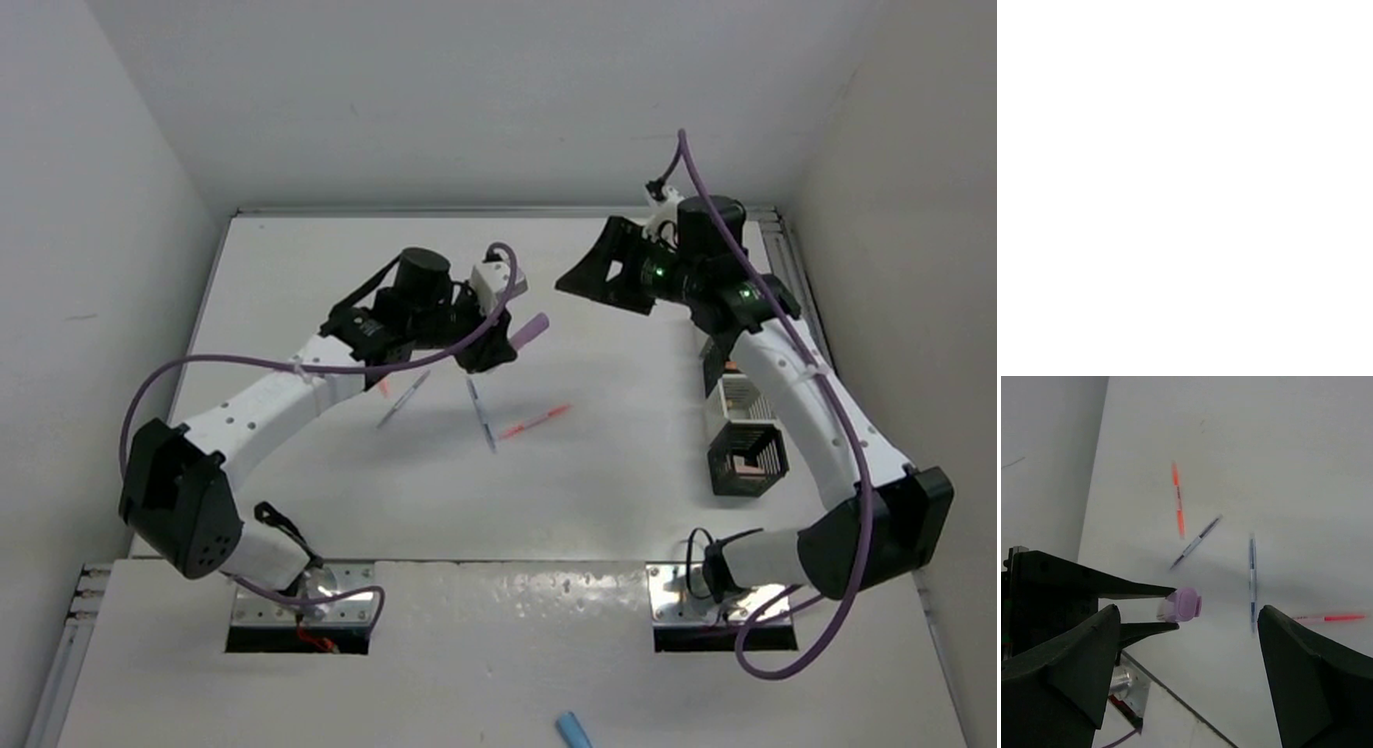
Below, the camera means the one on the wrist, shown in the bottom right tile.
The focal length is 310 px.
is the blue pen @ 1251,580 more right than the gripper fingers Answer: Yes
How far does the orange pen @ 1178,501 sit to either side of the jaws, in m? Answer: Approximately 0.025 m to the left.
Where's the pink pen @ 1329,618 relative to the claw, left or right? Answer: Right, no doubt.
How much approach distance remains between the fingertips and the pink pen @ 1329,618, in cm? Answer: Approximately 11.5 cm.
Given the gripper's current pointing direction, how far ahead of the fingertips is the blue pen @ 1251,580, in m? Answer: Approx. 0.199 m.
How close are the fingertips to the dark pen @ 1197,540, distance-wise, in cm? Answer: About 38.2 cm straight-line.
